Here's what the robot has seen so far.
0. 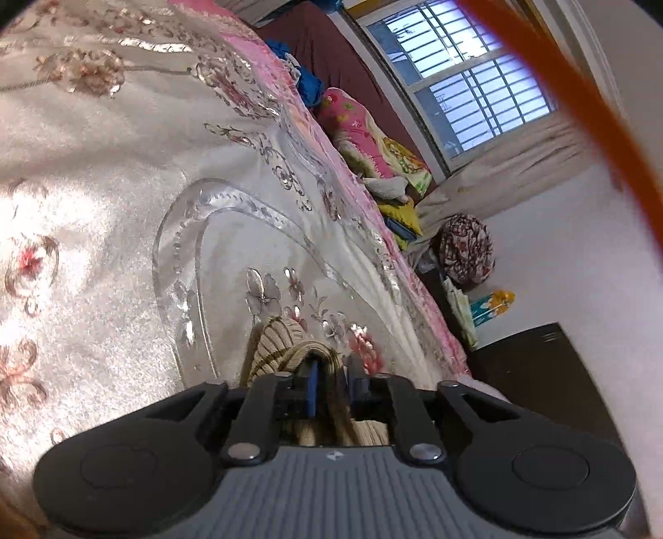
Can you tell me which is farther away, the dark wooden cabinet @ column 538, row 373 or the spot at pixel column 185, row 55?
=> dark wooden cabinet @ column 538, row 373
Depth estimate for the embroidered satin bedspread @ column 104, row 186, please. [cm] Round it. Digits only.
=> 14
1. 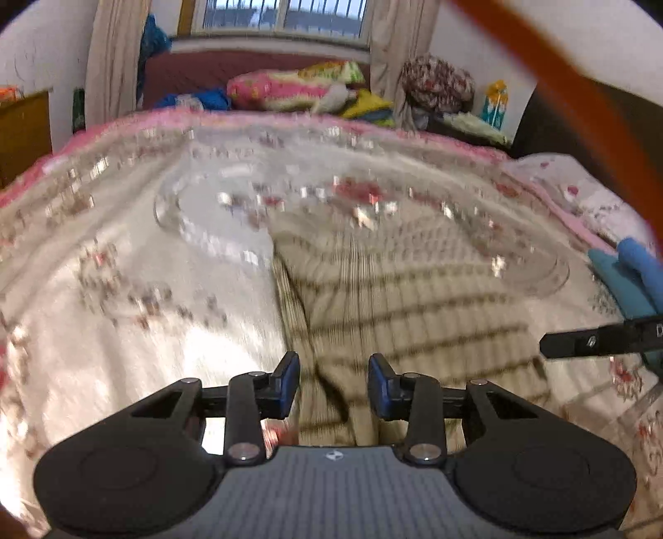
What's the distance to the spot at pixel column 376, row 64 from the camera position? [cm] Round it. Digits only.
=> 169
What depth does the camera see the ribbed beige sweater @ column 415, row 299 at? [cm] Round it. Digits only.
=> 20
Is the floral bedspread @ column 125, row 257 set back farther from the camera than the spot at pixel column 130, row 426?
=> Yes.
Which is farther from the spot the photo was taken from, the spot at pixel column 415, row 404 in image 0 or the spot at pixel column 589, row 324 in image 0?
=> spot at pixel column 589, row 324 in image 0
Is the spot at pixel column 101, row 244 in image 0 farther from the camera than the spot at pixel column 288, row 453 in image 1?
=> Yes.
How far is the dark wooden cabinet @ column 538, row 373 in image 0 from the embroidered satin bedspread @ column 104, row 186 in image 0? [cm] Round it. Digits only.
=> 169
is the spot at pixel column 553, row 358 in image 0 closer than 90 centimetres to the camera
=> No.
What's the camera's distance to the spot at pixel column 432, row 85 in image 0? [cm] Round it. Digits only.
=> 184
